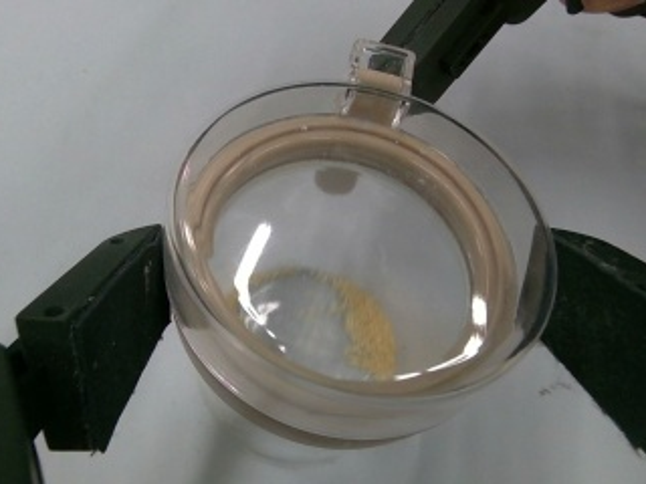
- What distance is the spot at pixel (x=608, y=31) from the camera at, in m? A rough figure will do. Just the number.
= 0.33
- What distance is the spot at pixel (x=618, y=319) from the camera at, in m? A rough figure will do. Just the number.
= 0.08
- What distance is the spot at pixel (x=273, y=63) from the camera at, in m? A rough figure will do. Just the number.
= 0.26
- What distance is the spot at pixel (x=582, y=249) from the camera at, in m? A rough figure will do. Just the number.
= 0.09
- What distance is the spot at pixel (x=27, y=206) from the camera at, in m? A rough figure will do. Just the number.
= 0.19
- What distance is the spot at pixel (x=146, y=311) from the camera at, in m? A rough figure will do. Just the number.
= 0.08
